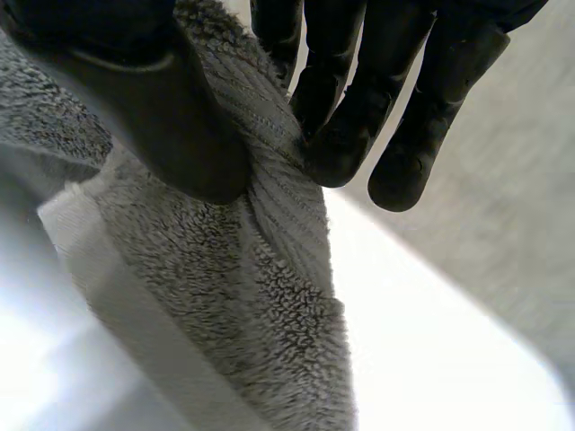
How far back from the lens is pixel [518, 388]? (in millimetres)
547 mm
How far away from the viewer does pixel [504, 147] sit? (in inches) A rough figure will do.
23 in
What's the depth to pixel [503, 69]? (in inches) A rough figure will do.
22 in
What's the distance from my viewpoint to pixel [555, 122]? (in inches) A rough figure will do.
22 in
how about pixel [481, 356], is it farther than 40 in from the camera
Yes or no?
No
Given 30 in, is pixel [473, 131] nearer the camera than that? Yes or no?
Yes
